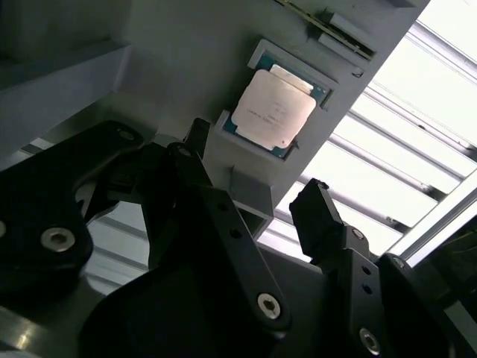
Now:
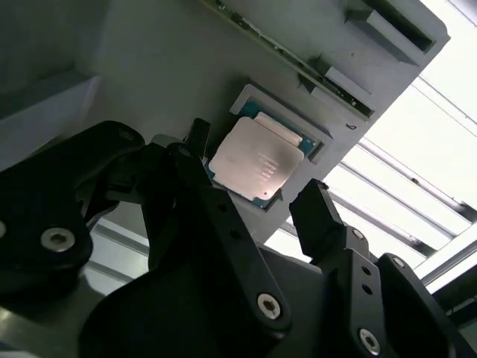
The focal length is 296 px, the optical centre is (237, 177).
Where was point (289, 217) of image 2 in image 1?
[306, 169]
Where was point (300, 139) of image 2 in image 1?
[312, 87]
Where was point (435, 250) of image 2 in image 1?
[446, 194]
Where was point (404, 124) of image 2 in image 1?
[406, 70]
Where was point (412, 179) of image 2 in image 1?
[419, 125]
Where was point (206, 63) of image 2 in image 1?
[224, 25]
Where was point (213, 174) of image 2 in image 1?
[235, 126]
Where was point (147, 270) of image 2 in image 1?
hidden
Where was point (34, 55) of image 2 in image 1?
[75, 31]
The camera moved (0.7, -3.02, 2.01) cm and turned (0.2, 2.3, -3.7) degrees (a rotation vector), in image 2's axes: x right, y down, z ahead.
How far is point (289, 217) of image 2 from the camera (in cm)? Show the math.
In image 1: (306, 169)
Lens distortion: small
Without the rotation = (306, 169) rotated by (-0.2, -2.3, 3.7) degrees = (294, 174)
Shift in y = 174 - 217 = -43 px
Pixels from centre = 174 - 177 = -3 px
Depth = (focal length * move down - pixels from centre * move ahead) / shift = (296 * (-3.02) - (-3) * 2.01) / (-43) = (-893.92 - (-6.03)) / (-43) = -887.89 / (-43) = 20.6 cm
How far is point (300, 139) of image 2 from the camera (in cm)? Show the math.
In image 1: (312, 87)
Lens distortion: small
Without the rotation = (312, 87) rotated by (-0.2, -2.3, 3.7) degrees = (305, 94)
Shift in y = 94 - 139 = -45 px
Pixels from centre = 94 - 177 = -83 px
Depth = (focal length * move down - pixels from centre * move ahead) / shift = (296 * (-3.02) - (-83) * 2.01) / (-45) = (-893.92 - (-166.83)) / (-45) = -727.09 / (-45) = 16.2 cm
